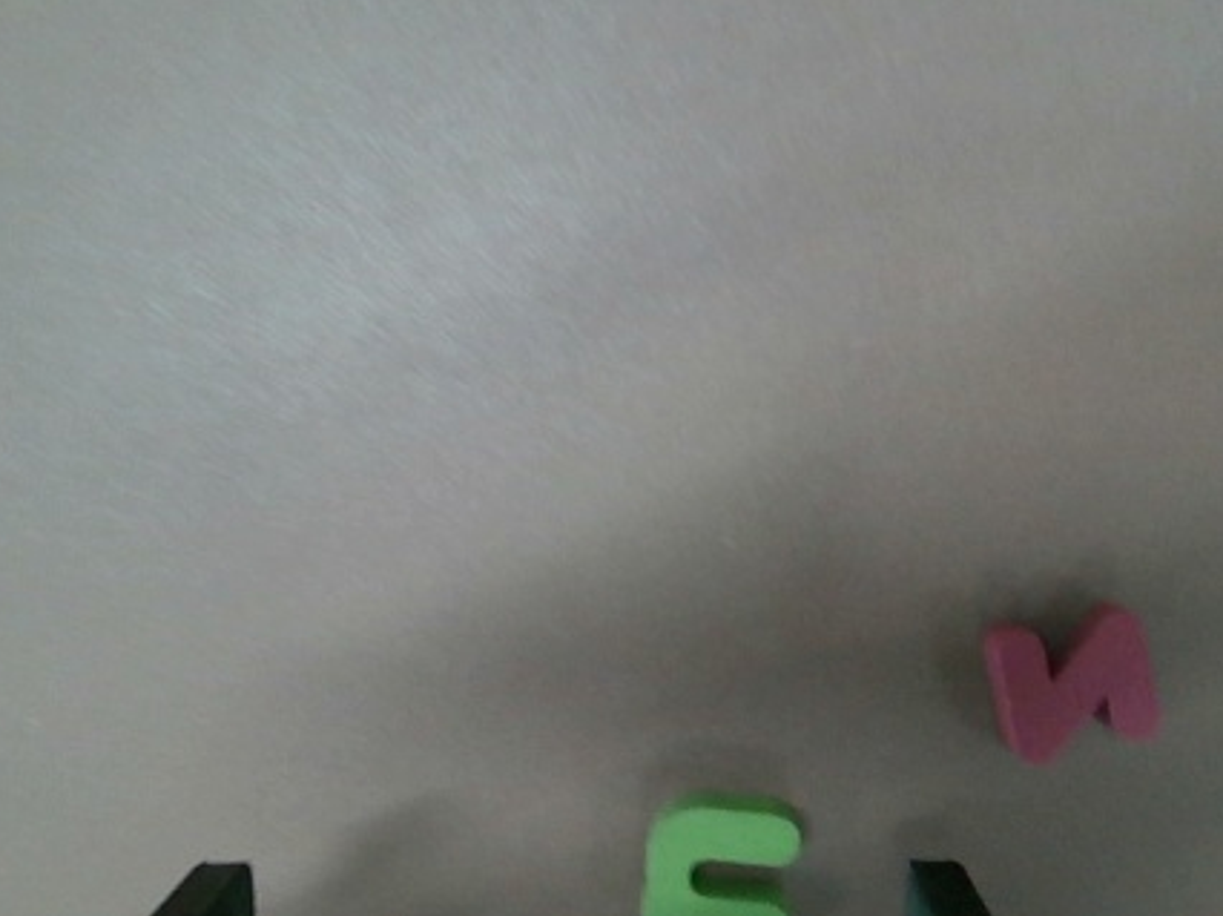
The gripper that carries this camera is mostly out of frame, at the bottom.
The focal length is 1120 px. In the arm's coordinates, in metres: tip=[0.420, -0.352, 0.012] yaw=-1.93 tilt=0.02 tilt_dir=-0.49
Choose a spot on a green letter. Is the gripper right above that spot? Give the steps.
Green letter: pixel (676, 880)
Where the gripper would land: (589, 829)
Offset right in the image ≈ 0.014 m
Offset up in the image ≈ -0.006 m
Image right, in the arm's axes = (cos(yaw), sin(yaw)) = (cos(-1.93), sin(-1.93)) = (-0.352, -0.936)
Image up, in the arm's axes = (-sin(yaw), cos(yaw)) = (0.936, -0.352)
Move = offset right * image right + offset up * image up = 0.014 * (-0.352, -0.936) + (-0.006) * (0.936, -0.352) = (-0.011, -0.011) m
New position = tip + move = (0.420, -0.352) + (-0.011, -0.011) = (0.409, -0.363) m
Distance to move = sqrt((-0.011)^2 + (-0.011)^2) = 0.016 m
Lined up (within 0.02 m)? 0.016 < 0.02, so yes
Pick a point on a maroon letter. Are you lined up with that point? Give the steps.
Maroon letter: pixel (1072, 684)
Where the gripper would land: (589, 829)
Offset right in the image ≈ 0.079 m
Offset up in the image ≈ 0.024 m
Image right, in the arm's axes = (cos(yaw), sin(yaw)) = (cos(-1.93), sin(-1.93)) = (-0.352, -0.936)
Image up, in the arm's axes = (-sin(yaw), cos(yaw)) = (0.936, -0.352)
Move = offset right * image right + offset up * image up = 0.079 * (-0.352, -0.936) + 0.024 * (0.936, -0.352) = (-0.005, -0.082) m
New position = tip + move = (0.420, -0.352) + (-0.005, -0.082) = (0.415, -0.434) m
Distance to move = sqrt((-0.005)^2 + (-0.082)^2) = 0.082 m
Lined up (within 0.02 m)? 0.082 >= 0.02, so no
